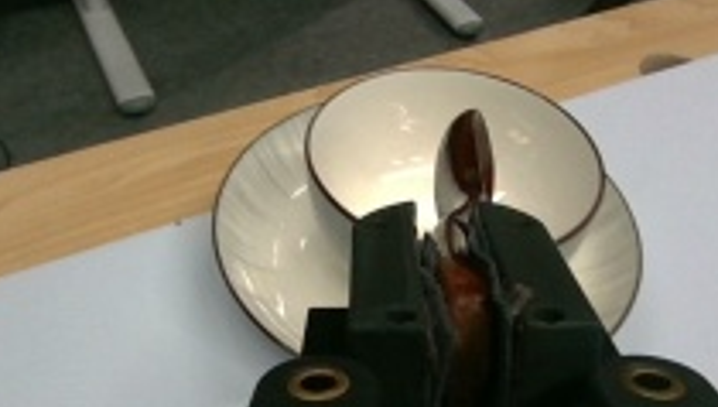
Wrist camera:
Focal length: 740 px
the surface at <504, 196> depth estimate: 32.3 cm
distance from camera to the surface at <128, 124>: 139.7 cm
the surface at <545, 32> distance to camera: 53.2 cm
